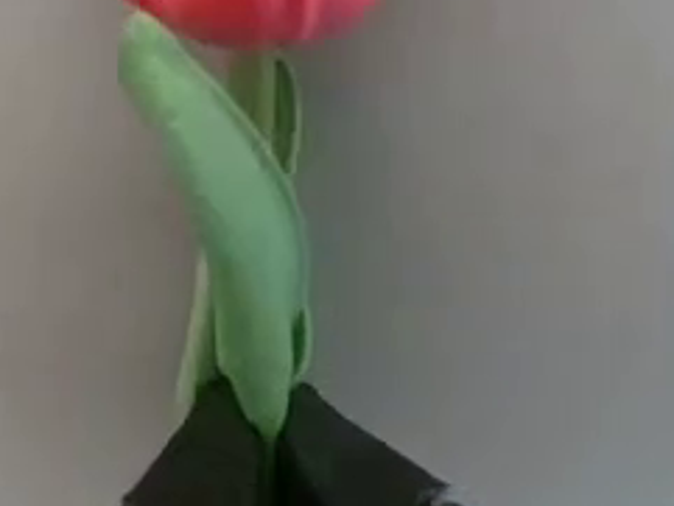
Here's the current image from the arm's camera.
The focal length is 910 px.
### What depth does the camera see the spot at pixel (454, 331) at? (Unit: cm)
The range from the camera to the spot at pixel (454, 331) is 11cm.

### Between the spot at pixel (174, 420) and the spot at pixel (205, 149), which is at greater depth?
Between the spot at pixel (174, 420) and the spot at pixel (205, 149), the greater distance from the camera belongs to the spot at pixel (174, 420).

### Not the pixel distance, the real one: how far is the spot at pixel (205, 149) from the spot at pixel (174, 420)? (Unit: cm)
The spot at pixel (174, 420) lies at a distance from the spot at pixel (205, 149) of about 4cm.

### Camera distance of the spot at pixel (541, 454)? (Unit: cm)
The spot at pixel (541, 454) is at a depth of 12cm.

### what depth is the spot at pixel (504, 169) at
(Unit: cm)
Relative to the camera, the spot at pixel (504, 169) sits at a depth of 11cm.

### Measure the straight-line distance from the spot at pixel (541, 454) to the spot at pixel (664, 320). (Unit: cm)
The distance from the spot at pixel (541, 454) to the spot at pixel (664, 320) is 2cm.

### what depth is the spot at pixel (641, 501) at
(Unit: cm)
From the viewpoint of this photo, the spot at pixel (641, 501) is 12cm away.

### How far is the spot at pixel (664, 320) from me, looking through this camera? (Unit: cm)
The spot at pixel (664, 320) sits 12cm from the camera.

